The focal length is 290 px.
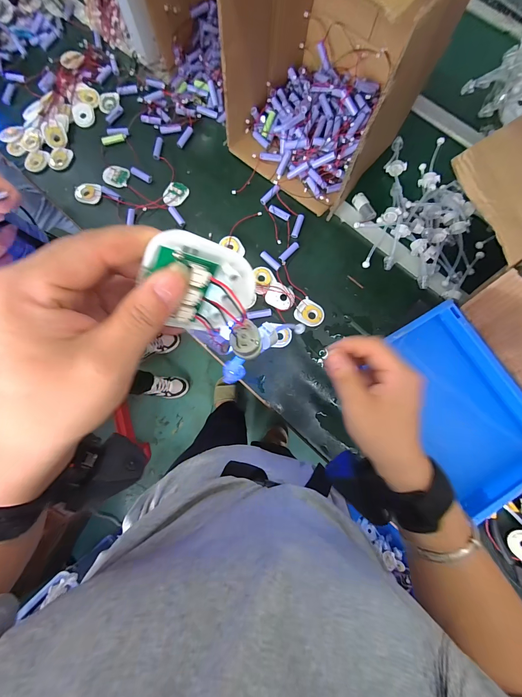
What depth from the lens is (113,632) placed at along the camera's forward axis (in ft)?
0.48

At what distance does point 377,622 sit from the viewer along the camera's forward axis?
0.541ft

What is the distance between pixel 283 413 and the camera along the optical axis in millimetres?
571

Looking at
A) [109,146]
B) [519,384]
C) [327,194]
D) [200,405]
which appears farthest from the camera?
[200,405]

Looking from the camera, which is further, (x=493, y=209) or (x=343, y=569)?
(x=493, y=209)

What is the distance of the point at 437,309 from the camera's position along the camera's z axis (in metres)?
0.53

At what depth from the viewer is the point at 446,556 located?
220 millimetres

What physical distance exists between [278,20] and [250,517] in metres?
0.83

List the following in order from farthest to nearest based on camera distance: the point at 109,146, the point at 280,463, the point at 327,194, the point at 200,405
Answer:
the point at 200,405, the point at 109,146, the point at 327,194, the point at 280,463

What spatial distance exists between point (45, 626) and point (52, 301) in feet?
0.59

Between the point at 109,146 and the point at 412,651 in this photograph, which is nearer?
the point at 412,651

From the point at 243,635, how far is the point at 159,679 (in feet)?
0.13

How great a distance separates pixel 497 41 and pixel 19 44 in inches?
49.98

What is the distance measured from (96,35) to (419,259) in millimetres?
1012

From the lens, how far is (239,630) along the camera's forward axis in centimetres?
14.6

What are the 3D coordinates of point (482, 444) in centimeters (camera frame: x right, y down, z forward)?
(38.7, 16.7, 51.0)

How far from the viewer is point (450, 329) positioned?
524mm

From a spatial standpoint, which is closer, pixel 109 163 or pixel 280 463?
pixel 280 463

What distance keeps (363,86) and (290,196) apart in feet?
0.81

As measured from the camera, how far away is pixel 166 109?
715 millimetres

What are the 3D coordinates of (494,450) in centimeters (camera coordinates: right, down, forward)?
(40.2, 17.6, 50.3)

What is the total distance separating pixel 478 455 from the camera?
0.51 meters

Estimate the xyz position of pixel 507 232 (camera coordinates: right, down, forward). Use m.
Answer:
(0.377, -0.178, 0.447)
